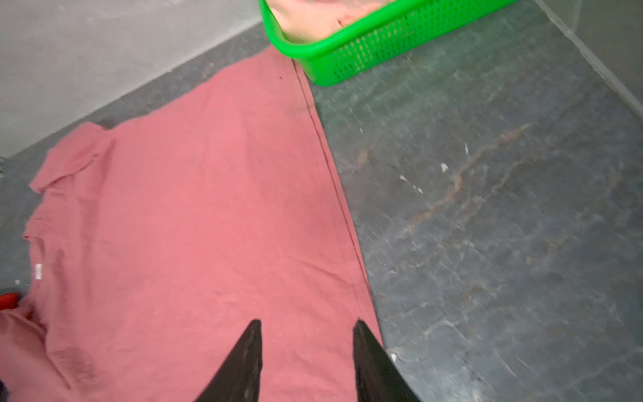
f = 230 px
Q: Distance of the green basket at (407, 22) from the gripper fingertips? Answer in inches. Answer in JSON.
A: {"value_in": 12.8}
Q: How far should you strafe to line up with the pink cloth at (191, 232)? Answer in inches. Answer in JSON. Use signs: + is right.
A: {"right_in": -7.0}
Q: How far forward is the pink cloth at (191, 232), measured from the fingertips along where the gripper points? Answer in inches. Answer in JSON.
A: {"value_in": 9.1}
